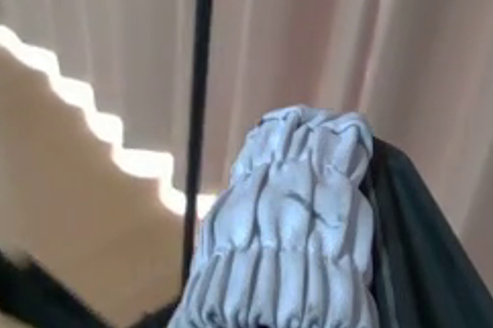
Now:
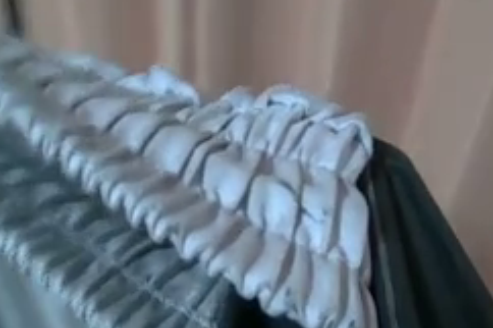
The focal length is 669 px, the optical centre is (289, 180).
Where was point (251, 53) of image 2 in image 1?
[410, 148]
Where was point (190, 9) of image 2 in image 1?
[361, 99]
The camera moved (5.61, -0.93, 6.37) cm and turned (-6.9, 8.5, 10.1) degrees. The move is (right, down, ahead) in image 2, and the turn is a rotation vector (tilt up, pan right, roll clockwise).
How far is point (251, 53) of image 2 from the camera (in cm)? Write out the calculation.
Same point in image 1: (410, 148)
Lens distortion: small
Corrected for the turn = (410, 148) rotated by (6.9, -8.5, -10.1) degrees = (296, 56)
Disparity in x = 296 − 251 = 45 px
Pixels from centre = 296 − 289 = 7 px
Depth = (focal length × move right − pixels from centre × move ahead) ÷ disparity = (669 × 5.61 − 7 × 6.37) ÷ 45 = (3753.09 − 44.59) ÷ 45 = 3708.5 ÷ 45 = 82.4 cm
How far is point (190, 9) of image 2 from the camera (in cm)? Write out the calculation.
Same point in image 1: (361, 99)
Lens distortion: small
Corrected for the turn = (361, 99) rotated by (6.9, -8.5, -10.1) degrees = (240, 13)
Disparity in x = 240 − 190 = 50 px
Pixels from centre = 240 − 289 = -49 px
Depth = (focal length × move right − pixels from centre × move ahead) ÷ disparity = (669 × 5.61 − (-49) × 6.37) ÷ 50 = (3753.09 − (-312.13)) ÷ 50 = 4065.22 ÷ 50 = 81.3 cm
